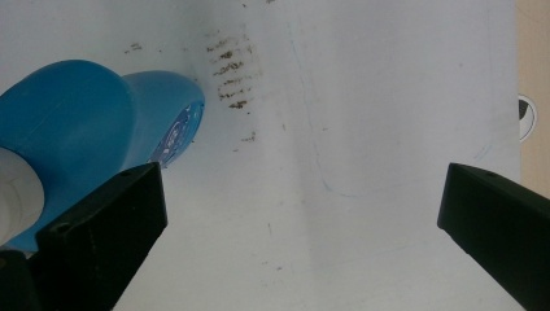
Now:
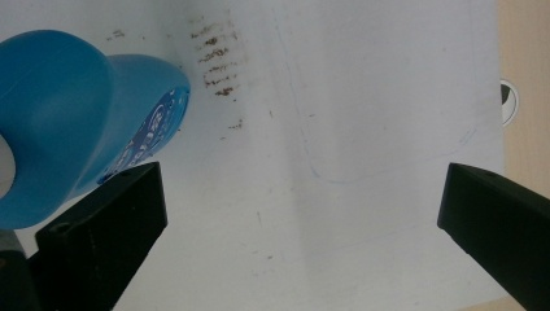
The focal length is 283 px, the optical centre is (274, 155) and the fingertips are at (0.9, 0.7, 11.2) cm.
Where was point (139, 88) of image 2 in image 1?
[158, 109]
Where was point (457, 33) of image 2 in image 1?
[474, 48]
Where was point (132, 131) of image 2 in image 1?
[150, 150]
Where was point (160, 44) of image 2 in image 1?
[176, 57]
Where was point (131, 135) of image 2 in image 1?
[149, 154]
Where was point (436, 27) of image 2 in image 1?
[453, 43]
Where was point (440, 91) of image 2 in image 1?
[455, 107]
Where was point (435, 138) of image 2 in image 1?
[448, 153]
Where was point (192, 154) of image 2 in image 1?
[205, 166]
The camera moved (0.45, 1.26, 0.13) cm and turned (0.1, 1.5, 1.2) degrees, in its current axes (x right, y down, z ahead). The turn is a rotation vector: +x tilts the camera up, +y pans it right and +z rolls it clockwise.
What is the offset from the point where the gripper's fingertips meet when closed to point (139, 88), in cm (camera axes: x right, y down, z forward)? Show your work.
In image 1: (158, 109)
Lens distortion: small
With the camera's turn undone = (158, 109) rotated by (-0.1, -1.5, -1.2) degrees = (148, 112)
Disparity in y = 112 - 88 = 24 px
Pixels from centre = 112 - 155 = -43 px
Depth = (focal length × move down - pixels from centre × move ahead) / disparity = (283 × 1.26 - (-43) × 0.13) / 24 = (356.58 - (-5.59)) / 24 = 362.17 / 24 = 15.1 cm
Right of the camera = (x - centre x) × depth / focal length = (139 - 274) × 15.1 / 283 = -7.2 cm
Down from the camera = (y - centre y) × depth / focal length = (88 - 155) × 15.1 / 283 = -3.6 cm
Offset = (right, down, depth) - fingertips = (-7.2, -3.6, 15.1) - (0.9, 0.7, 11.2) = (-8.1, -4.3, 3.9) cm
Between the fingers? no
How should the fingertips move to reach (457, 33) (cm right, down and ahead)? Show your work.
In image 1: (474, 48)
Lens distortion: small, but the parallax is too slight for a reliable depth
Depth ≈ 26.3 cm
Right of the camera ≈ 17.2 cm
Down from the camera ≈ -11.5 cm
Offset = (right, down, depth) - fingertips = (17.2, -11.5, 26.3) - (0.9, 0.7, 11.2) = (16.3, -12.2, 15.1) cm
Between the fingers? no
